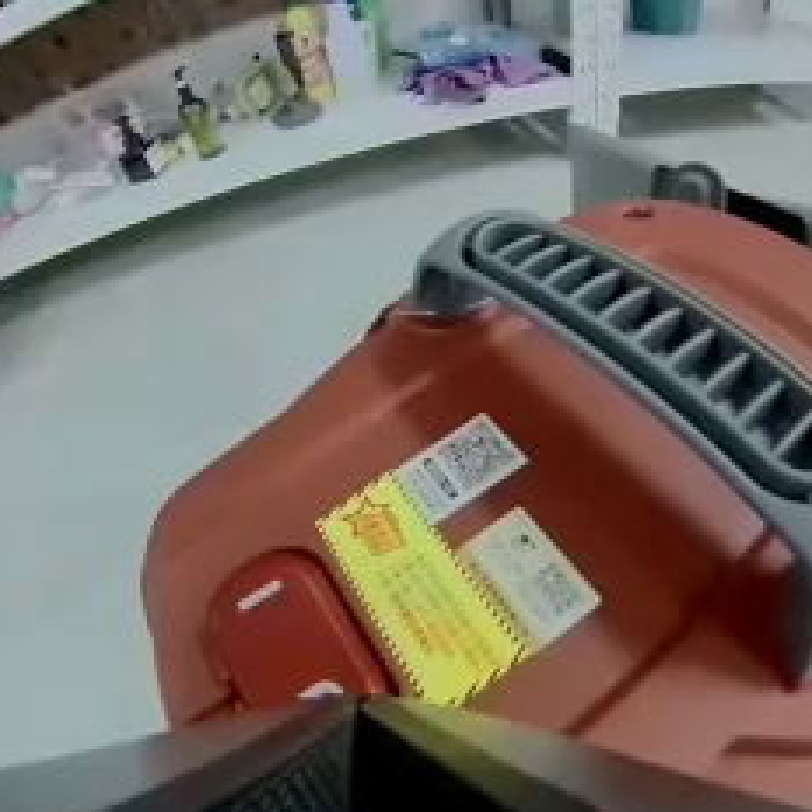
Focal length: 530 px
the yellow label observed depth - 12.1 centimetres
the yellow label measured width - 2.6 centimetres
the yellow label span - 5.7 centimetres
